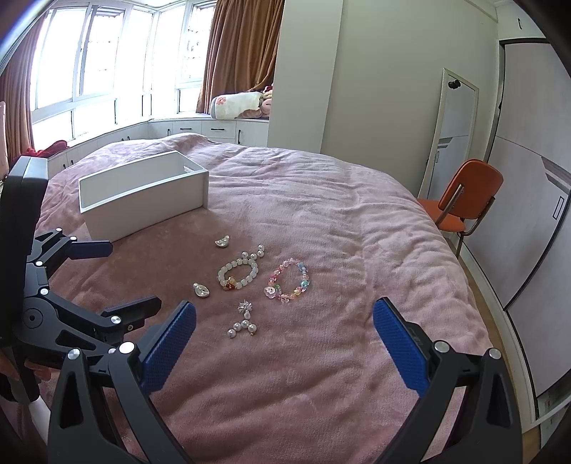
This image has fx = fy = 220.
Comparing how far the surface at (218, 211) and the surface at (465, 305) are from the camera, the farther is the surface at (218, 211).
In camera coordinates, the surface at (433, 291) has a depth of 29.6 centimetres.
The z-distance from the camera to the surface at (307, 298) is 31.3 centimetres.
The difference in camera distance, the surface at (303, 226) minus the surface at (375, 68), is -60.5 centimetres.
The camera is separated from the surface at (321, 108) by 124.9 centimetres.
